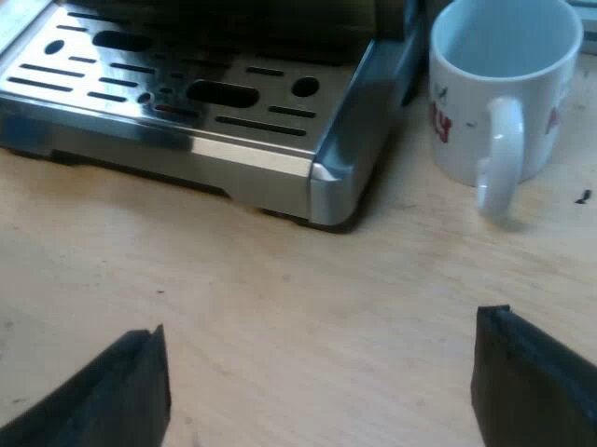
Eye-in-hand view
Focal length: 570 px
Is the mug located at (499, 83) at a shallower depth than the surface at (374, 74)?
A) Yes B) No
A) Yes
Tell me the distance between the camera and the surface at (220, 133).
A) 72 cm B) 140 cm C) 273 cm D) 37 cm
D) 37 cm
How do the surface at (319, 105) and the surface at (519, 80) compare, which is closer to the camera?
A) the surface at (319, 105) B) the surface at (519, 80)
B) the surface at (519, 80)
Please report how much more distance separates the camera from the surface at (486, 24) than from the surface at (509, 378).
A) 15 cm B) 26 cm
B) 26 cm
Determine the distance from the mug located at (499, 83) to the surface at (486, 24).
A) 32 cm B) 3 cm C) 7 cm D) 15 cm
C) 7 cm
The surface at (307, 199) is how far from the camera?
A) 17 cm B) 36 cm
B) 36 cm
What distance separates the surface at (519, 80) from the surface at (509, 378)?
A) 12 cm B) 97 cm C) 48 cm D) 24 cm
D) 24 cm
